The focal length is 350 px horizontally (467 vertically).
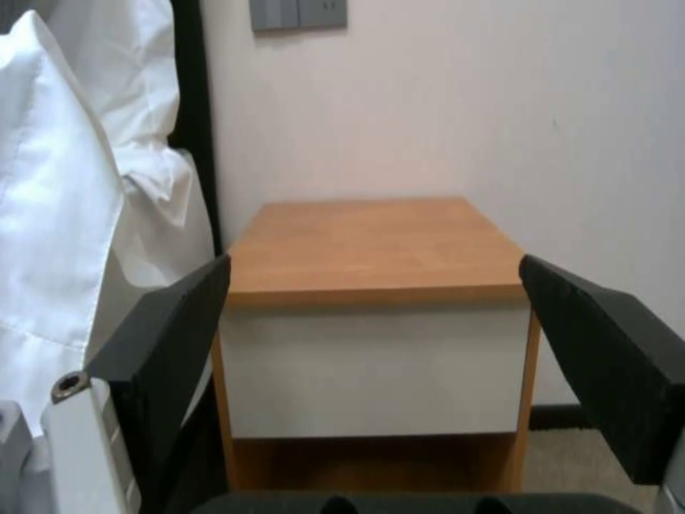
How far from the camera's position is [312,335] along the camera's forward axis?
0.401m

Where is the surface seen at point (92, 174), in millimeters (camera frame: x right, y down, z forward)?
(-99, -24, 138)

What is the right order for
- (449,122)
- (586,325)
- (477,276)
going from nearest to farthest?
(586,325)
(477,276)
(449,122)

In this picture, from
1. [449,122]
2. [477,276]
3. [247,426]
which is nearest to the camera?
[477,276]

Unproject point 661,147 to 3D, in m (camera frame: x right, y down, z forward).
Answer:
(0.611, -0.157, 0.661)

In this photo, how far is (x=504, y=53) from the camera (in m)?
0.627

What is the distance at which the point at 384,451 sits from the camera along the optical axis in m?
0.697

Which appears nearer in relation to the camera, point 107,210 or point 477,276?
point 107,210

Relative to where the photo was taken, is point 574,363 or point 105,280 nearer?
point 574,363

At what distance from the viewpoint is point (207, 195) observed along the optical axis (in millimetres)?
668

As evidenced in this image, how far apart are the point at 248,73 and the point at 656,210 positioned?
0.825 m

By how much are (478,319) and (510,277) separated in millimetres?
49

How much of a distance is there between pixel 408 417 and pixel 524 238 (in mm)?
444

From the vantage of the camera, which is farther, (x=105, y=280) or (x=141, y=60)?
(x=141, y=60)

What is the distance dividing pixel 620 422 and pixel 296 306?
1.092ft

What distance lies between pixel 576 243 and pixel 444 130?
332 mm

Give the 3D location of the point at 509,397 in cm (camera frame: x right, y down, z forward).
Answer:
(20.2, 12.8, 42.1)

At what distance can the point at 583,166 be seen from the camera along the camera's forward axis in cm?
67.3

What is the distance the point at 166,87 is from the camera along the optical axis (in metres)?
0.511

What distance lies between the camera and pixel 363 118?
0.657m

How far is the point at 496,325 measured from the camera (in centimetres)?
39.6

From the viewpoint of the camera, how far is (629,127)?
653mm

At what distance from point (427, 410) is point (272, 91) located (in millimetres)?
490
